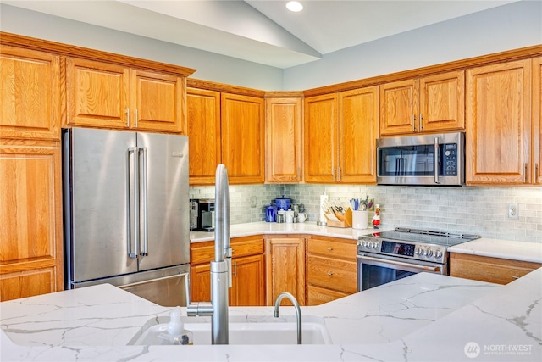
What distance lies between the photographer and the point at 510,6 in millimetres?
3293

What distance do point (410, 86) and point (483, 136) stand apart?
0.76 metres

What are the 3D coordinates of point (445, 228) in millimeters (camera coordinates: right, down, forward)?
(1531, 417, 3689)

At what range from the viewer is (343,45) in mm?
4324

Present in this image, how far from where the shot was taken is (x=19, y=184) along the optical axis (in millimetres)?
2650

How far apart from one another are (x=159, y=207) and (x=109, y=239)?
0.44 meters

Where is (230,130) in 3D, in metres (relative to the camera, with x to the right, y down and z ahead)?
(-0.39, -0.50, 4.11)

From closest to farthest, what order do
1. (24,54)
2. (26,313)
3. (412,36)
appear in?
(26,313), (24,54), (412,36)

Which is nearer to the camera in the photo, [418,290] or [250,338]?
[250,338]

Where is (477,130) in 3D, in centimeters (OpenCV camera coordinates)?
(156, -38, 317)

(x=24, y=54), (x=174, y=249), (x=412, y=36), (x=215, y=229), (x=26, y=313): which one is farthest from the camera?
(x=412, y=36)

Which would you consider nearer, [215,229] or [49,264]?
[215,229]

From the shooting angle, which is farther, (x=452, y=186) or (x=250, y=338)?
(x=452, y=186)

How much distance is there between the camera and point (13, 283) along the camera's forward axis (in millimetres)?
2631

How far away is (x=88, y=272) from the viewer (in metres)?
2.85

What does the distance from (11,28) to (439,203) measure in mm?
3691

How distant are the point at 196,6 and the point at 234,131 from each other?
1206 millimetres

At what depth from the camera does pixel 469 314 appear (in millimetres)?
1204

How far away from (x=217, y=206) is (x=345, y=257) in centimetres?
269

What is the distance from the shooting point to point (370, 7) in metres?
3.60

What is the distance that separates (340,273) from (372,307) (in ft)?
7.26

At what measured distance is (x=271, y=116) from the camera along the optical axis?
440 centimetres

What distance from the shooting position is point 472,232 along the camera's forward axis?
3.52 meters
